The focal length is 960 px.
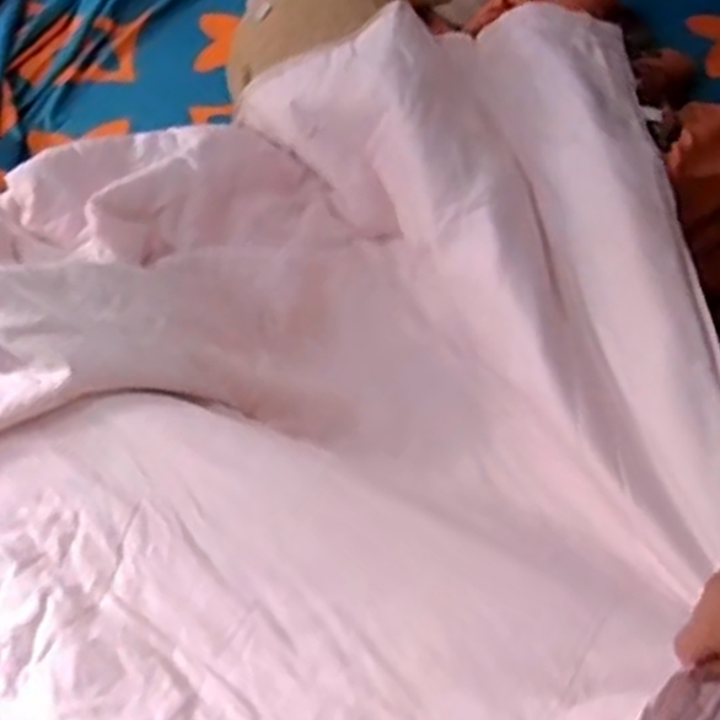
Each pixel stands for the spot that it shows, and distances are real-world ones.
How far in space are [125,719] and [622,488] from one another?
41.1 centimetres

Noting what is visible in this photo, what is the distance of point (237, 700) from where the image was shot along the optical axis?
775 millimetres

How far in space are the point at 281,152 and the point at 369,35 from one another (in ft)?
0.660

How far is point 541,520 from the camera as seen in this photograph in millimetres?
810

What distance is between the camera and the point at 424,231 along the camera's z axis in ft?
3.236

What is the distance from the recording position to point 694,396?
2.433ft

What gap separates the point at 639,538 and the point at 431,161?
45.6cm

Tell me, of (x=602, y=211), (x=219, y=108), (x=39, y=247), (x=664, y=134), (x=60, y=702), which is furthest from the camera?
(x=219, y=108)

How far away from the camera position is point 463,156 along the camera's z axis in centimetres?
101.8

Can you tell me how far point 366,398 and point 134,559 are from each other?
0.910 ft

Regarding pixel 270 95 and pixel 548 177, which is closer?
pixel 548 177

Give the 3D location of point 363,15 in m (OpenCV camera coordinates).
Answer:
(0.003, -0.453, 1.233)

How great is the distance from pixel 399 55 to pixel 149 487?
0.548 meters

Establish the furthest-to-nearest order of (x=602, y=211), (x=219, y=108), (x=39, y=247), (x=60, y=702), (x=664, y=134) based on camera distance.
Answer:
(x=219, y=108) → (x=39, y=247) → (x=664, y=134) → (x=602, y=211) → (x=60, y=702)

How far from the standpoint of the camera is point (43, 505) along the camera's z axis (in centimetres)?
91.0

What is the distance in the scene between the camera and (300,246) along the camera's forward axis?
111.6 cm

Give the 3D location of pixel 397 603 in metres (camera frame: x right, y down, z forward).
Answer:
(0.032, 0.183, 0.764)

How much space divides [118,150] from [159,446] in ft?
1.692

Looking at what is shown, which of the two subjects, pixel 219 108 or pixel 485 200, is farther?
pixel 219 108

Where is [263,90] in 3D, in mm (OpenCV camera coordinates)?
(-121, -343, 1217)

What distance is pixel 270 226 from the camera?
1215mm

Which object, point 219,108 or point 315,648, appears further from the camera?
point 219,108

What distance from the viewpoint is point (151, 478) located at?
0.868 m
